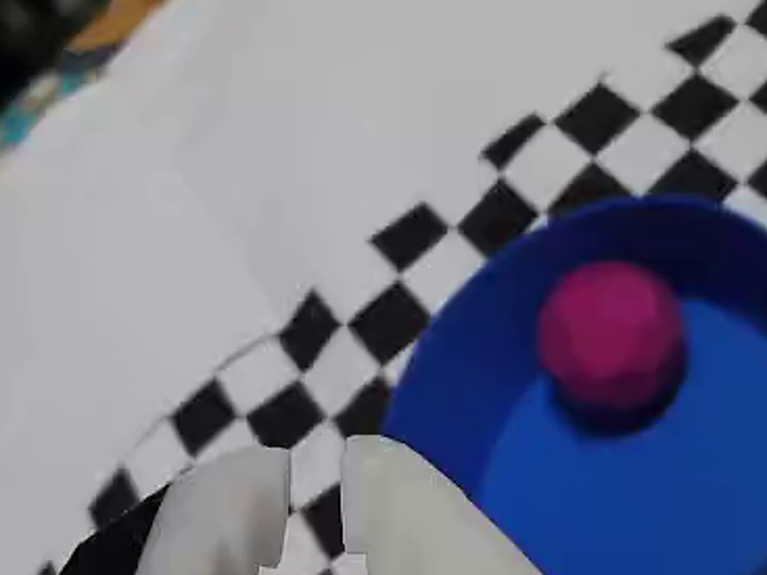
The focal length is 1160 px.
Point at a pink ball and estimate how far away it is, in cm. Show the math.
Pixel: (611, 320)
Endpoints: (611, 262), (611, 415)
Apparent size = 415 - 262 = 153 px
Actual size ~ 3.2 cm
Depth = focal length * actual size / apparent size = 1160 * 3.2 / 153 = 24.3 cm
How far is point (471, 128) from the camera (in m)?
0.32
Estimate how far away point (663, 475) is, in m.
0.23
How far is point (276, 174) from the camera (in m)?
0.37
